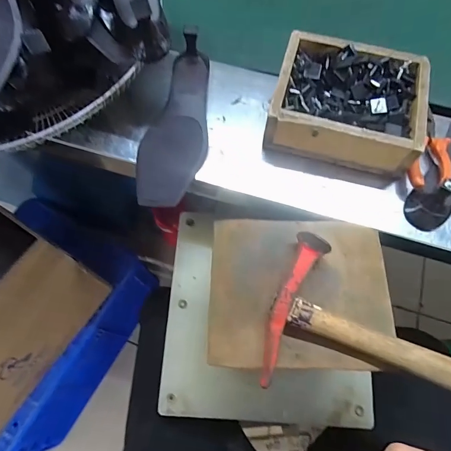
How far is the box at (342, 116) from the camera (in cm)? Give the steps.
Edges: (273, 92), (427, 125)
Physical size ~ 20.3 cm
Apparent size = sqrt((427 - 273)**2 + (125 - 92)**2) = 157 px
Focal length ~ 340 px
Depth = focal length * physical size / apparent size = 340 * 20.3 / 157 = 44.0 cm
